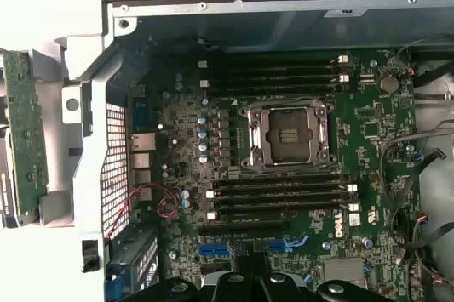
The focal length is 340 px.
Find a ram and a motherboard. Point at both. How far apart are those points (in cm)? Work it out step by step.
Ram: pixel (25, 133), depth ≈ 31.3 cm
Motherboard: pixel (370, 130), depth ≈ 36.7 cm
Offset in the image plane ≈ 34.6 cm
Depth offset = 36.7 − 31.3 = 5.4 cm
Straight-line distance = √(offset in the image plane² + depth offset²) = √(34.6² + 5.4²) = 35.0 cm
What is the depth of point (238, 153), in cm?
36.2
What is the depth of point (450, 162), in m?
0.383
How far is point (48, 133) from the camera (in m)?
0.370
